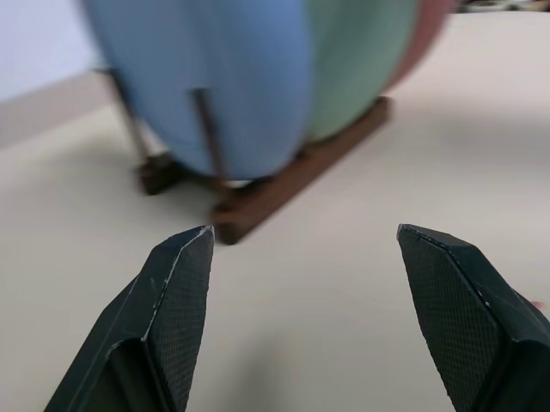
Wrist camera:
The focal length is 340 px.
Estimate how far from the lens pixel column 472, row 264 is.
7.0 cm
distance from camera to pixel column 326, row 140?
26.0 cm
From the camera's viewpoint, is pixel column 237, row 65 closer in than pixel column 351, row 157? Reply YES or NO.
YES
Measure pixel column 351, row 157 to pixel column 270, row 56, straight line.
15.2 cm
